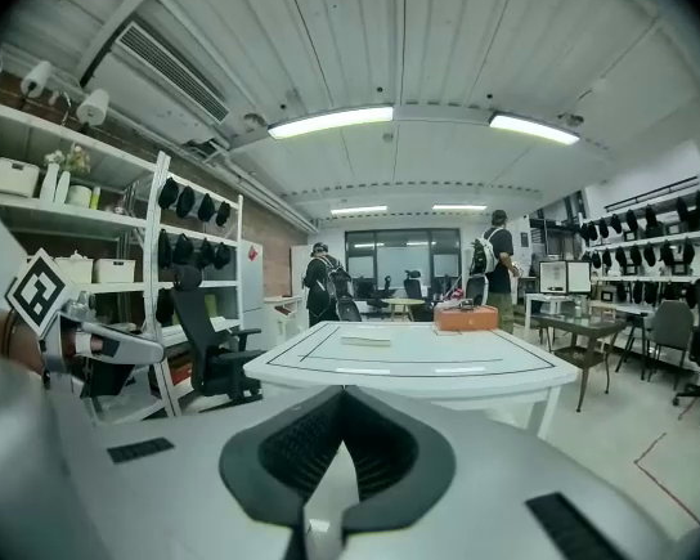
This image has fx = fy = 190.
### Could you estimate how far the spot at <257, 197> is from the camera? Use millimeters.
~3064 mm

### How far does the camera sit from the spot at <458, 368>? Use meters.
~0.393 m

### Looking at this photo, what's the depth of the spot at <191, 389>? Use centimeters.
~122.6 cm

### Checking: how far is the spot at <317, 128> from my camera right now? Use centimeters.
~164.4 cm

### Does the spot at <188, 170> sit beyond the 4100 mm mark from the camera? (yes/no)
No

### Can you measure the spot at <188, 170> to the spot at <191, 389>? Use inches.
~95.1 in

